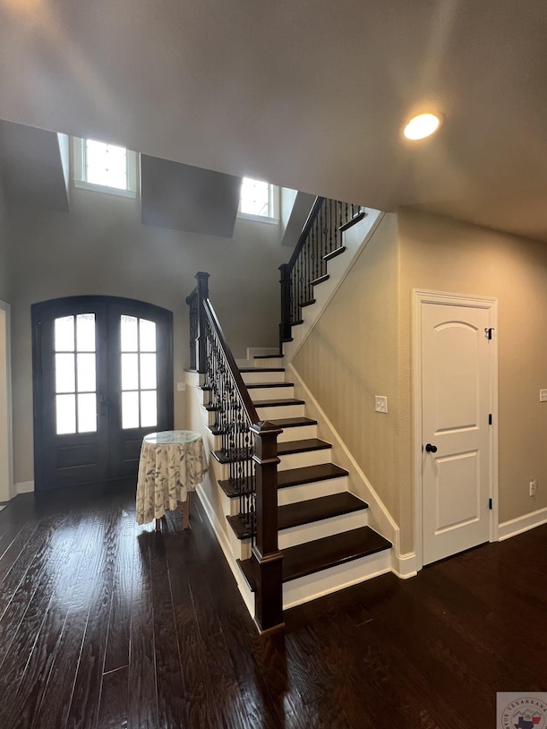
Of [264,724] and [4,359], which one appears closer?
[264,724]

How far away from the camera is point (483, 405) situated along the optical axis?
2613 mm

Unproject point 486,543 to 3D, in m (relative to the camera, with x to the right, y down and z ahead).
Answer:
(1.86, 1.56, 2.66)

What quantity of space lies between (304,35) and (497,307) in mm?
2533

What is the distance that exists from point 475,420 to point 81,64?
3231 millimetres

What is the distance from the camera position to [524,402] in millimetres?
2877

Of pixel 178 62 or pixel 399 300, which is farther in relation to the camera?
pixel 399 300

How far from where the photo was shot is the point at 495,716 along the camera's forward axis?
4.37ft

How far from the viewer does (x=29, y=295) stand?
3.75m

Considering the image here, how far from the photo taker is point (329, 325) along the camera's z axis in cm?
303

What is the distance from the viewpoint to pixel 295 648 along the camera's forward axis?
65.0 inches

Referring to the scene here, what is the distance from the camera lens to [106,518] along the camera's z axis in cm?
307

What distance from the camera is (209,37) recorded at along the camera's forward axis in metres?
1.05

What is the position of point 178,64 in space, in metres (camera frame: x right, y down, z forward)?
(-0.36, -1.13, 1.13)

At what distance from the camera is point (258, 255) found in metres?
4.93

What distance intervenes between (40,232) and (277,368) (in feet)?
11.4

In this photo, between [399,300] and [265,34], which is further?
[399,300]

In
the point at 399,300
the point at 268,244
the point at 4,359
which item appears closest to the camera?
the point at 399,300

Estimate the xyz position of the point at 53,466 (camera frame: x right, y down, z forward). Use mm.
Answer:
(-2809, 1294, 3845)

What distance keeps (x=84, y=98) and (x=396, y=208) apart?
1912 millimetres

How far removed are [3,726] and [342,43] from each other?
302 cm

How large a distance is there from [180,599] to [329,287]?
2775 millimetres

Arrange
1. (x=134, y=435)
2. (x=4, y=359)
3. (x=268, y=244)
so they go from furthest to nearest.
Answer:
(x=268, y=244) → (x=134, y=435) → (x=4, y=359)
